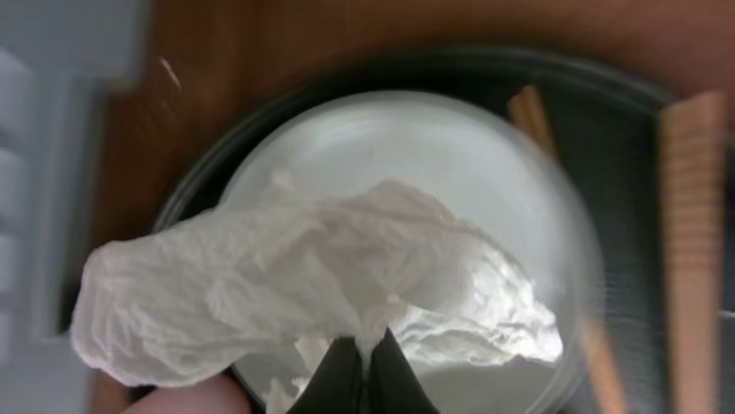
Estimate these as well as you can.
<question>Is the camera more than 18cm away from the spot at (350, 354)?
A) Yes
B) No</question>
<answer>B</answer>
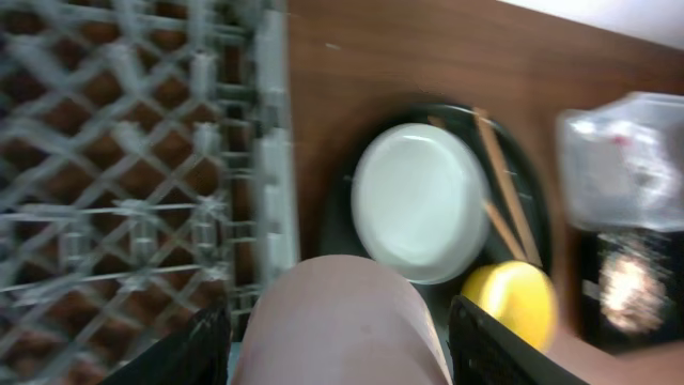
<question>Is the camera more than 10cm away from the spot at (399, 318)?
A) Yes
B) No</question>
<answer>B</answer>
